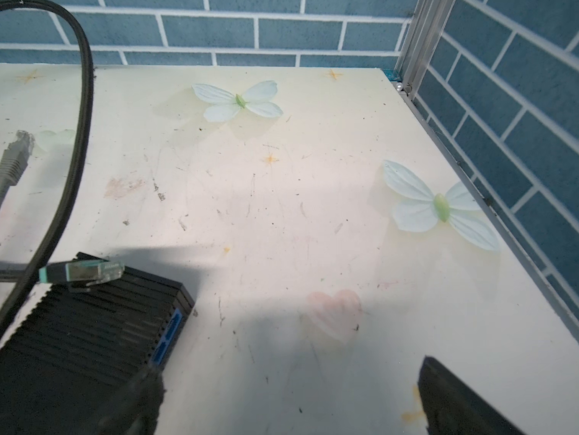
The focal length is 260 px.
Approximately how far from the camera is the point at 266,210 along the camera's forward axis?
0.21m

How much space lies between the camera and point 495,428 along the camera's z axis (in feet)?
0.21

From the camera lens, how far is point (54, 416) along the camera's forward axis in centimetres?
10.4

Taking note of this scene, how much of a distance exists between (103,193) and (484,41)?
16.66 inches

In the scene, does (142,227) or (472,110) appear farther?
(472,110)

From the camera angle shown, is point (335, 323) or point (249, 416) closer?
point (249, 416)

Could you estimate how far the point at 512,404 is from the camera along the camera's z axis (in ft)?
0.47

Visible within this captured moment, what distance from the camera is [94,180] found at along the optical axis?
221 mm

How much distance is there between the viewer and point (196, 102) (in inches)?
12.03

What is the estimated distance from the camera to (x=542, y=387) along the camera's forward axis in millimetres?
151

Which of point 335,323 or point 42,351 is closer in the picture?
point 42,351

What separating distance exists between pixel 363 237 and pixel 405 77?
33.1 centimetres

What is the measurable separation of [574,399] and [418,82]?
0.41 metres

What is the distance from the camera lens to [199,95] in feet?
1.03

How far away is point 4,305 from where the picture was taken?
12.0 centimetres

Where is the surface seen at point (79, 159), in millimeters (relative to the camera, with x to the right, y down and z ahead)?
(-126, -32, 155)

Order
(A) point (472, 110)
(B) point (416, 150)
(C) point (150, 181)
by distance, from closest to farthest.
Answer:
(C) point (150, 181) → (B) point (416, 150) → (A) point (472, 110)

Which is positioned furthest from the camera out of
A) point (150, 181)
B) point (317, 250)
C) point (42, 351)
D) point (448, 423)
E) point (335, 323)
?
point (150, 181)

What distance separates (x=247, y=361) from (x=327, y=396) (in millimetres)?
47

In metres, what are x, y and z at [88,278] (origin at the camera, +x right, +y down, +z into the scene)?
(-0.094, 0.027, 0.119)

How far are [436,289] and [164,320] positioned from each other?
17.7 centimetres

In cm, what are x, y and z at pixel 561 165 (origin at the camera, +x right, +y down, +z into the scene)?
(24.3, -4.4, 23.5)

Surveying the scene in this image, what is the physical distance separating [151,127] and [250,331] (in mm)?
224
